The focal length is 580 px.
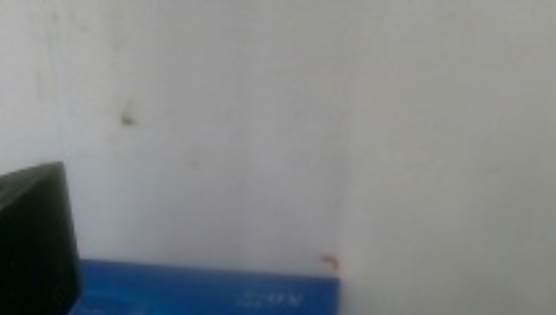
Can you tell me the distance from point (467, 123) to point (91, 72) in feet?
0.657

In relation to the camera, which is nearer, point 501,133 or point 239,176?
point 501,133

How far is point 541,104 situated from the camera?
284mm

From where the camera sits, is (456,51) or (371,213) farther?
(371,213)

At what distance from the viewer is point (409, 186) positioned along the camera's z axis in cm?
30.5

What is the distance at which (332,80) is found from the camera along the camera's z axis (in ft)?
0.970

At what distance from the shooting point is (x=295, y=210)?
31.8cm

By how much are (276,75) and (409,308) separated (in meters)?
0.152

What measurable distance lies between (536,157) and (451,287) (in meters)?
0.085

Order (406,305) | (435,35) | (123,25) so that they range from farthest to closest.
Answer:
1. (406,305)
2. (123,25)
3. (435,35)

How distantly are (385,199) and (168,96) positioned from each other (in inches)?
5.08

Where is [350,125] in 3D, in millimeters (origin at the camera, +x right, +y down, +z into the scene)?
(38, -17, 300)

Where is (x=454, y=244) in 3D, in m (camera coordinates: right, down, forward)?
(0.097, 0.048, 0.311)

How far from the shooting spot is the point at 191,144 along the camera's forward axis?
315 mm

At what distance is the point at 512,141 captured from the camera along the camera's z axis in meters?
0.292

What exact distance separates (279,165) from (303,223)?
36 mm

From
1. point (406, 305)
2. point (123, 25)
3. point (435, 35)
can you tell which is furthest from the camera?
point (406, 305)

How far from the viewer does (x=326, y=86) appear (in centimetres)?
29.6

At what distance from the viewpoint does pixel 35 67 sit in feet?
1.037

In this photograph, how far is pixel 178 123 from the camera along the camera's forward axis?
313mm

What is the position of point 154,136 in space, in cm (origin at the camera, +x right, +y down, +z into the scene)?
(-6.7, -1.1, 31.7)

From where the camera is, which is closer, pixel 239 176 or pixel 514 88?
pixel 514 88

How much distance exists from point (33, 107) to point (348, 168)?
177 millimetres
